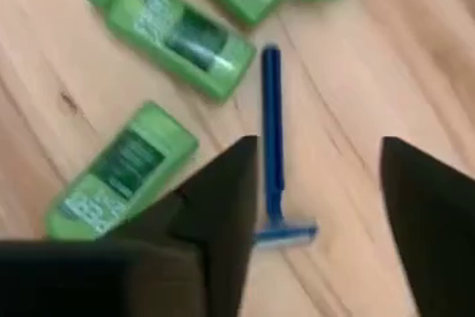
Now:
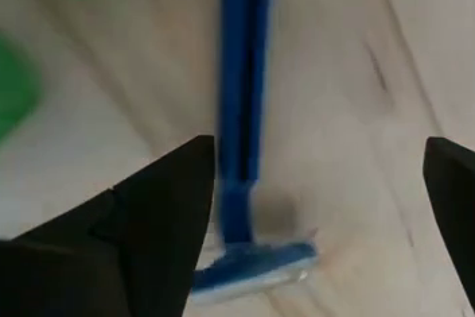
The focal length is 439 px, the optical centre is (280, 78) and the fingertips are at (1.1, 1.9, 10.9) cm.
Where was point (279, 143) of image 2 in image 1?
[292, 168]
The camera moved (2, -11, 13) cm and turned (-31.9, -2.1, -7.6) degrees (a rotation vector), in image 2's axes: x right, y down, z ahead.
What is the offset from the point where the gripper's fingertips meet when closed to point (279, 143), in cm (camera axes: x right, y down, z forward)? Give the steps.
Same point in image 1: (292, 168)
Lens distortion: small
Without the rotation = (292, 168) rotated by (31.9, 2.1, 7.6) degrees = (314, -82)
Shift in y = -82 − 143 = -225 px
Pixels from centre = -82 − 78 = -160 px
Depth = (focal length × move down − pixels from centre × move ahead) / shift = (439 × (-11) − (-160) × 13) / (-225) = (-4829 − (-2080)) / (-225) = -2749 / (-225) = 12.2 cm
Right of the camera = (x − centre x) × depth / focal length = (279 − 280) × 12.2 / 439 = 0.0 cm
Down from the camera = (y − centre y) × depth / focal length = (143 − 78) × 12.2 / 439 = 1.8 cm
From the fingertips = (right, down, depth) − fingertips = (0.0, 1.8, 12.2) − (1.1, 1.9, 10.9) = (-1.1, -0.1, 1.3) cm
Between the fingers? maybe
